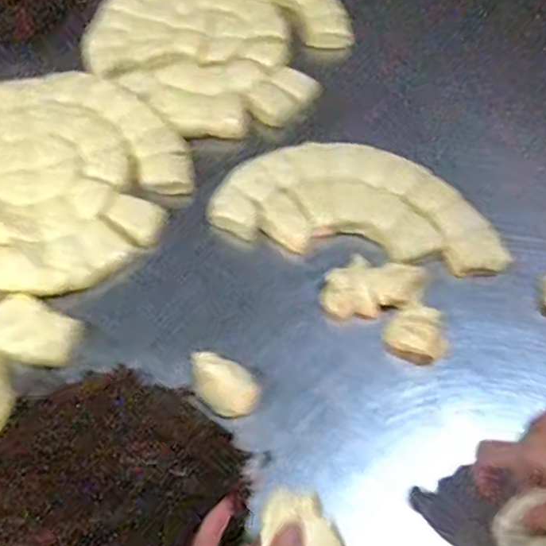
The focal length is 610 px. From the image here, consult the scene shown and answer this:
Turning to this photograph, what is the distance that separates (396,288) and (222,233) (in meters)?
0.21

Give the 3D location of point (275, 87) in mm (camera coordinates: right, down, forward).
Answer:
(3, -245, 806)

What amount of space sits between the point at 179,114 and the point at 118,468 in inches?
17.62

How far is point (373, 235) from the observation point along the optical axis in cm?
69.5

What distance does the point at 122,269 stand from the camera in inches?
26.69

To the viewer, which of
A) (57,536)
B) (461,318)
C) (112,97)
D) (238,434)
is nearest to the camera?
(57,536)

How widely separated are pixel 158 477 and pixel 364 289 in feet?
0.90

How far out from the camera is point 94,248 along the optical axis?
0.68 m

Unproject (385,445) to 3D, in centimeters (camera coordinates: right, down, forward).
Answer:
(10.6, 16.2, 57.7)

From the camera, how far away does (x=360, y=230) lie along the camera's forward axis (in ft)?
2.29

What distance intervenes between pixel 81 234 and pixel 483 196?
48.7 centimetres

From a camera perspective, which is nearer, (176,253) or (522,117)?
(522,117)

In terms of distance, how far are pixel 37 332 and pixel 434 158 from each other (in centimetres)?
50.6

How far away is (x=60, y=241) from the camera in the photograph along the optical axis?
681mm

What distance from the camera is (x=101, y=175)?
729 mm

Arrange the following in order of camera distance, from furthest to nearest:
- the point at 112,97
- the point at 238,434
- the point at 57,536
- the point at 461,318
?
the point at 112,97 > the point at 461,318 > the point at 238,434 > the point at 57,536

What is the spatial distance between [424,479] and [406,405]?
0.07 m

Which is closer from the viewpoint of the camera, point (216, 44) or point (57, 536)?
point (57, 536)

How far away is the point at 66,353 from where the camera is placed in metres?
0.61

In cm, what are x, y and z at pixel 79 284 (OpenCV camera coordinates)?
(-20.9, 1.2, 65.9)

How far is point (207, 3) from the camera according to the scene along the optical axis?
2.941 feet

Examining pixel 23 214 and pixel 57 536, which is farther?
pixel 23 214

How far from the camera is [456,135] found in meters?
0.71
